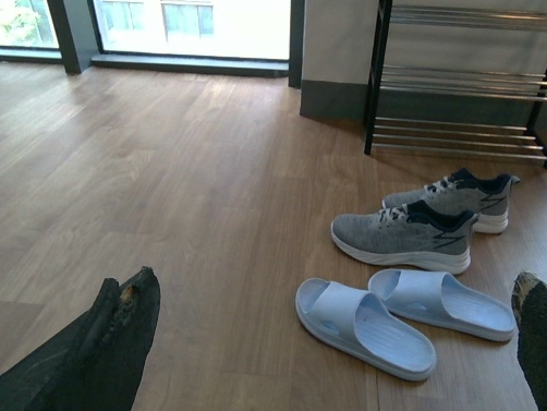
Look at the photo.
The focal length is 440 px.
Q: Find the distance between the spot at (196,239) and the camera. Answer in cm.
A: The range from the camera to the spot at (196,239) is 86.0 centimeters.
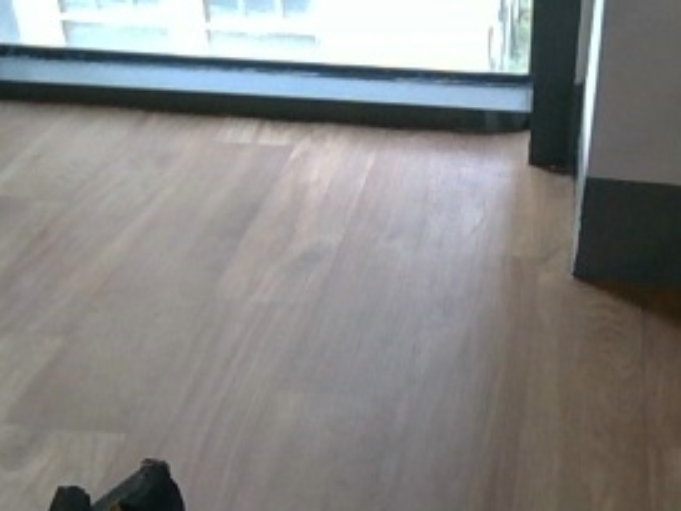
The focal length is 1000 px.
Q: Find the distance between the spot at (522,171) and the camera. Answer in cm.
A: The range from the camera to the spot at (522,171) is 123.7 centimeters.
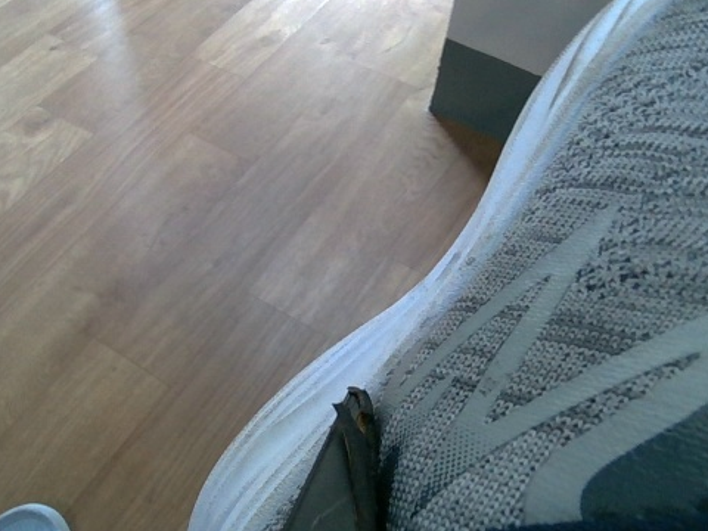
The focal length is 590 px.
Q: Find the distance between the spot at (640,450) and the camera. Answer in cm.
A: The range from the camera to the spot at (640,450) is 6.2 centimeters.
